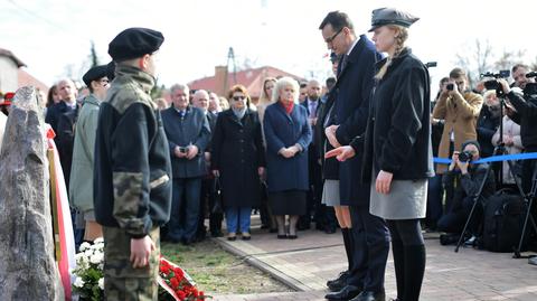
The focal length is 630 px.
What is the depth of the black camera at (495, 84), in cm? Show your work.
Edge pixels: (480, 75), (510, 75)
Real size ≈ 32.6 cm
Apparent size = 510 − 480 = 30 px
Distance = focal length × real size / apparent size = 630 × 32.6 / 30 = 684.6 cm
